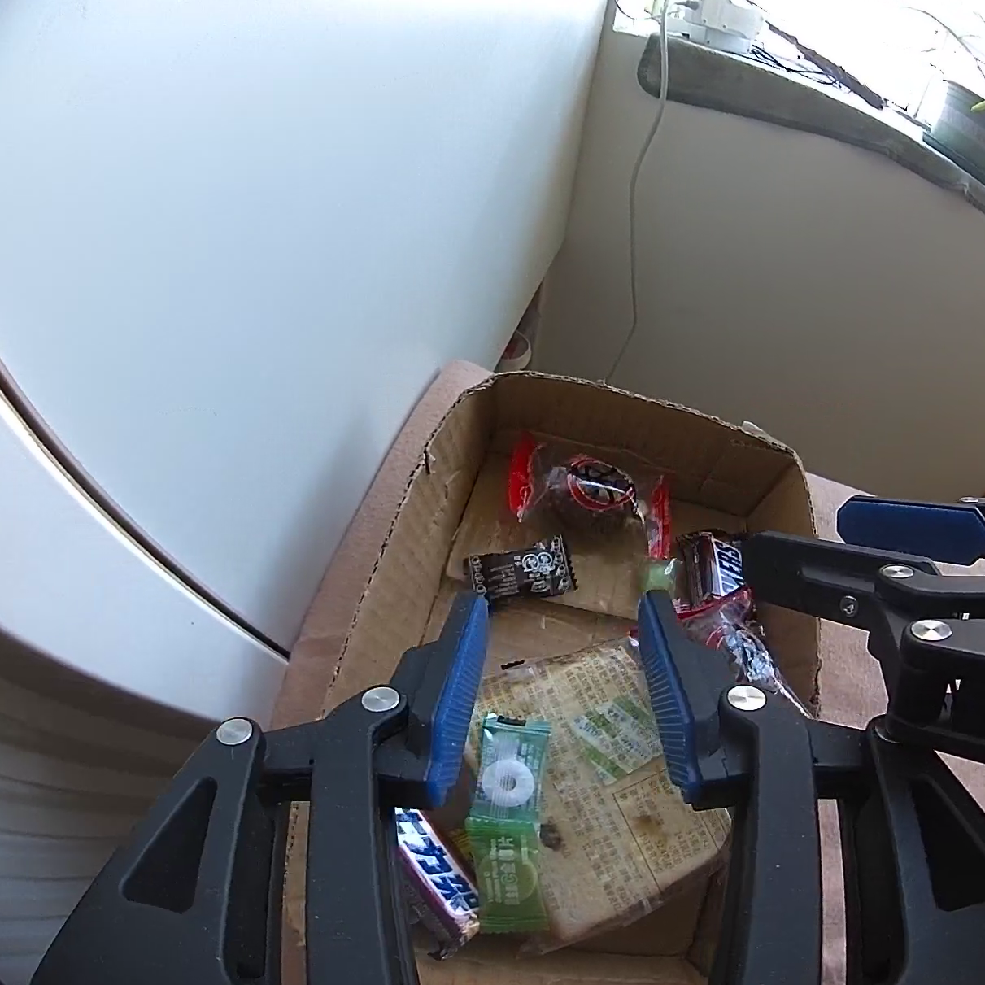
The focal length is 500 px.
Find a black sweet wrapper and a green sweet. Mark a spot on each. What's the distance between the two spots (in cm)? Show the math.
Black sweet wrapper: pixel (521, 574), depth ≈ 22.6 cm
Green sweet: pixel (504, 788), depth ≈ 14.9 cm
Difference across the image ≈ 6.4 cm
Depth difference = 22.6 - 14.9 = 7.7 cm
Distance = √(difference across the image² + depth difference²) = √(6.4² + 7.7²) = 10.0 cm
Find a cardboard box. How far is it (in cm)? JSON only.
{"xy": [403, 537], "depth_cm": 18.5}
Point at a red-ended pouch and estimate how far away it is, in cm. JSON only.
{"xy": [586, 495], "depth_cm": 23.1}
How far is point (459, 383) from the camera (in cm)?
31.4
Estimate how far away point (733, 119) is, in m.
0.440
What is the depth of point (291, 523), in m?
0.188
